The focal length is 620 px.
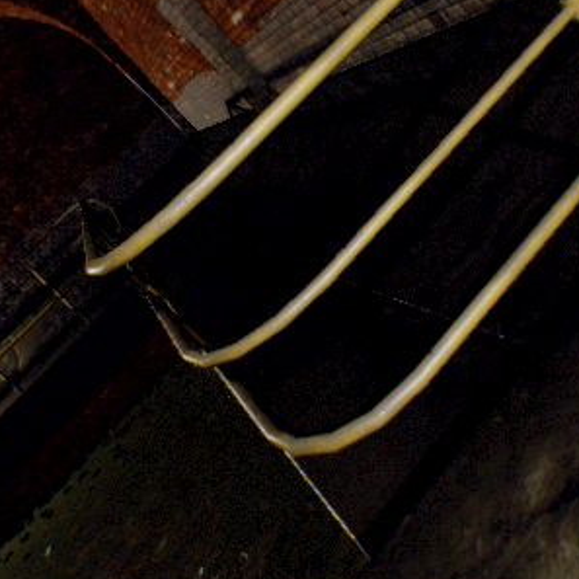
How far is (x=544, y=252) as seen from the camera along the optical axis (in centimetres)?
240

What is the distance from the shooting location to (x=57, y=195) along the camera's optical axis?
404 inches

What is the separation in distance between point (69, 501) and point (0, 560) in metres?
1.04

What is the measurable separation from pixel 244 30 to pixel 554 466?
5026mm

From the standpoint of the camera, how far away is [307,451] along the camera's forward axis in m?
1.81

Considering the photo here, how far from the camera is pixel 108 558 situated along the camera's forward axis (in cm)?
930

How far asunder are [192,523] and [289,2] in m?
7.64

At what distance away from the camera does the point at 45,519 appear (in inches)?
351

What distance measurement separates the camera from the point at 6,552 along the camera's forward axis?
28.9 feet

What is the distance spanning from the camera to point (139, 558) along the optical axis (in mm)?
9449

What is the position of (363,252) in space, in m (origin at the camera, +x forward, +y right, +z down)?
(3.59, 0.41, -0.24)

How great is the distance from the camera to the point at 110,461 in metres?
9.06

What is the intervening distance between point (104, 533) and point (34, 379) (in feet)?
7.86

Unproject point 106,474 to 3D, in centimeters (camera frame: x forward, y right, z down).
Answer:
(908, -258, 249)

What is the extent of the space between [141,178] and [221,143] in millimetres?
2226

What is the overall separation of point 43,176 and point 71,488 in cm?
486

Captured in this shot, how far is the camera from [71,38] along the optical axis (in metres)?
9.87

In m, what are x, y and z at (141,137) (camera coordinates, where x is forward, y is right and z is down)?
(10.54, -2.62, -2.71)
